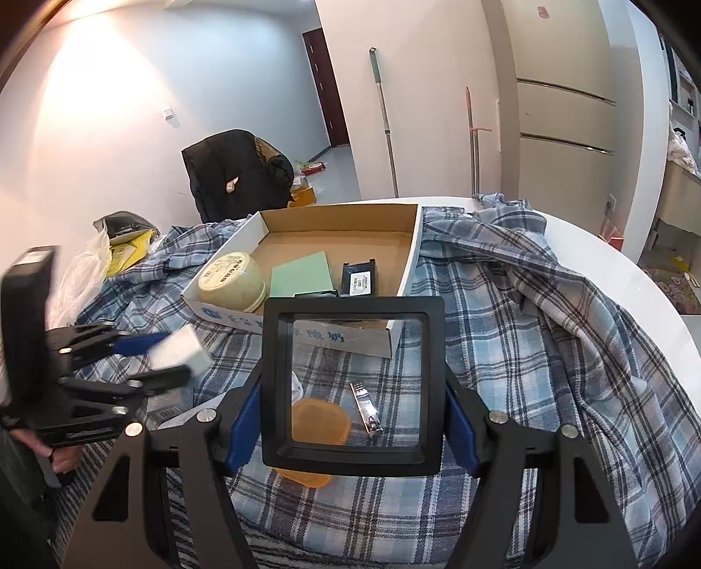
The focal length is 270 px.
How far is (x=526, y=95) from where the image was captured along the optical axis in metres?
0.687

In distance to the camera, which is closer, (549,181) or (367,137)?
(549,181)

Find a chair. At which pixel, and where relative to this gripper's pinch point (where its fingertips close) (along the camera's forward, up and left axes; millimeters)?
(236, 170), offset (1208, 738, 647)

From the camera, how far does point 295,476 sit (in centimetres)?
14.1

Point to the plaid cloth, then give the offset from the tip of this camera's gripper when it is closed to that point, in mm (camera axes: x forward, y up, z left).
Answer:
[525,349], offset (54, -10, -142)

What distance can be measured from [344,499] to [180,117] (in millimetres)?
2457

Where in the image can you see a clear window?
[352, 460]

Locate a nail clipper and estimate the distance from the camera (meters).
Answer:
(365,406), 0.183 meters

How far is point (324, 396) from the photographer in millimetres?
196

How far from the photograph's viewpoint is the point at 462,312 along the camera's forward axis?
228 mm

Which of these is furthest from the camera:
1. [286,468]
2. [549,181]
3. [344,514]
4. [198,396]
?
[549,181]

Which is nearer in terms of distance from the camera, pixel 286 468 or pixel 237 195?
pixel 286 468

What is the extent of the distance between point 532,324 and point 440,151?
154.0 centimetres

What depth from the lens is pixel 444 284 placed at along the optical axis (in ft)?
0.850

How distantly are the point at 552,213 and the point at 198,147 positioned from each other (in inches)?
76.42

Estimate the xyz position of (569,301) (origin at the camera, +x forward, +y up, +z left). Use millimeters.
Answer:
(168, -7, -183)

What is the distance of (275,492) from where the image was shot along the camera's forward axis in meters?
0.142

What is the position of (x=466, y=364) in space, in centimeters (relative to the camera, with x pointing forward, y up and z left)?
(18.9, -5.5, -9.0)

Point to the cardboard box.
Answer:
(407, 257)

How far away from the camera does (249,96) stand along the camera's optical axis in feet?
7.122

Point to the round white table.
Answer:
[612, 253]

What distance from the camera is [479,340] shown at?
0.659 feet

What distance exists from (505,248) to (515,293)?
0.044 m
